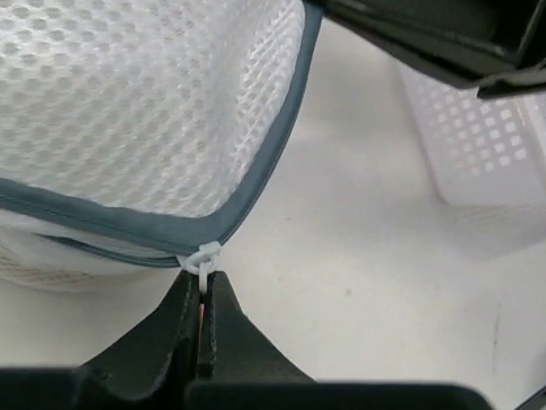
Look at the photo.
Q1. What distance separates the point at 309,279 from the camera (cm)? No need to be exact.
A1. Its depth is about 34 cm.

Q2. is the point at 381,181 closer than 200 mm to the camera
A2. Nope.

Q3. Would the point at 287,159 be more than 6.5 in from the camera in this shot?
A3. Yep.

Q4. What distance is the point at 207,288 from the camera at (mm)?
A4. Approximately 122 mm.

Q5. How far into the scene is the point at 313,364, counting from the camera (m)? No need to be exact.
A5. The depth is 0.32 m.

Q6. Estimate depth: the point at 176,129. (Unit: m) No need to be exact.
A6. About 0.12 m from the camera.

